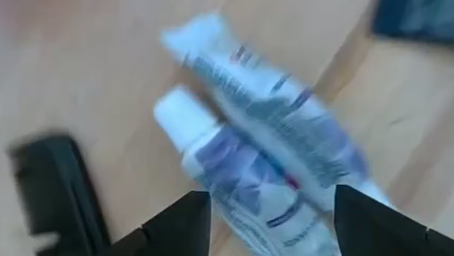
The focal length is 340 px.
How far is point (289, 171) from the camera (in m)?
0.12
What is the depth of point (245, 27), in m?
0.13
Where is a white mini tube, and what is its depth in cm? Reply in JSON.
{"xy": [282, 230], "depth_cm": 11.4}
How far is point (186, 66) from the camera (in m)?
0.13
